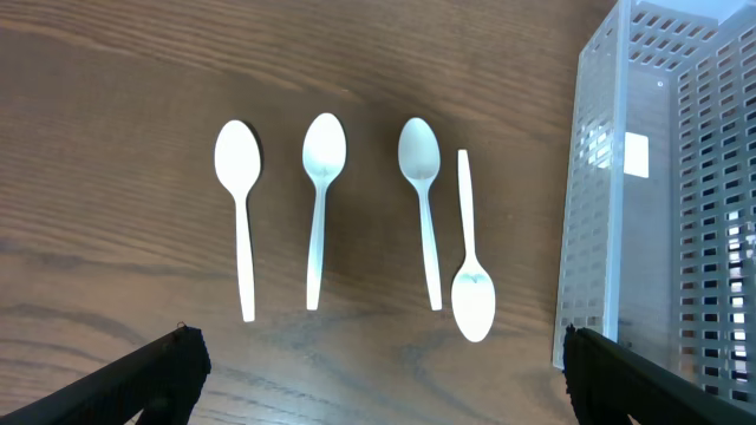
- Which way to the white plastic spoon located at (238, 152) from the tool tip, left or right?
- left
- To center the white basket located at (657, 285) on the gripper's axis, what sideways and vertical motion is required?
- right: 24.6 centimeters and down: 13.5 centimeters
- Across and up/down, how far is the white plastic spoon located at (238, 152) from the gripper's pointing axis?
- left: 12.2 centimeters and down: 2.6 centimeters
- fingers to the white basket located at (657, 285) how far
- 34.8 centimeters
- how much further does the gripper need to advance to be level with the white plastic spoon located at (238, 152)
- 24.6 centimeters
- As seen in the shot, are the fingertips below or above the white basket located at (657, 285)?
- below
